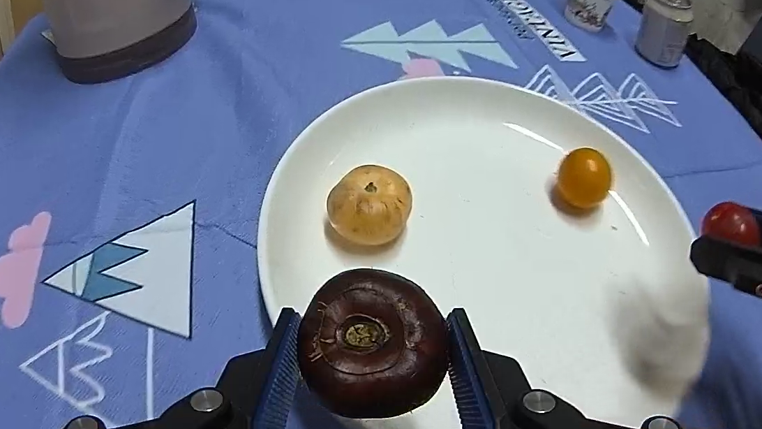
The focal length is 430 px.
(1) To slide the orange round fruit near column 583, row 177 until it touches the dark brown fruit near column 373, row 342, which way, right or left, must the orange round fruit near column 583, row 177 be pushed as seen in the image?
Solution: Left.
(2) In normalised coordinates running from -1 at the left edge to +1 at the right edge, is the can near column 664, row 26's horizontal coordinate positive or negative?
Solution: Positive.
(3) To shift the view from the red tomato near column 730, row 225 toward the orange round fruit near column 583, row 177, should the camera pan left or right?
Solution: Left.
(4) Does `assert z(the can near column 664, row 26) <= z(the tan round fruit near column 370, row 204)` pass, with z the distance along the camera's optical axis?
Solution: No.
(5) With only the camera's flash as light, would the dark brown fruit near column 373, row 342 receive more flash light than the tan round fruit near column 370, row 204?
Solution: Yes.
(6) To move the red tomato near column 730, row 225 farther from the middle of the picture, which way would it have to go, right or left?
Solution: Right.
